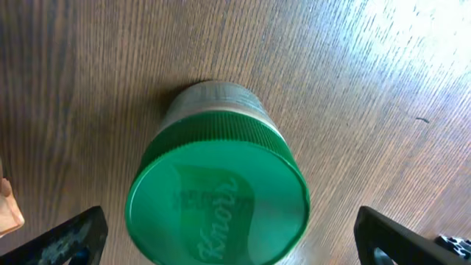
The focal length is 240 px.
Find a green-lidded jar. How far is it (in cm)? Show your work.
Position in the image: (218, 202)
Opposite edges: (137, 173), (300, 173)
Size in the image = 300 - 137 = 163 px
Actual size ≈ 5.3 cm
Distance from the camera = focal length × actual size / size in the image = 240 × 5.3 / 163 = 7.8 cm
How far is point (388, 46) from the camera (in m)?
0.15
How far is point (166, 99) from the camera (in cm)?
15.0
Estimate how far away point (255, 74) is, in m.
0.15
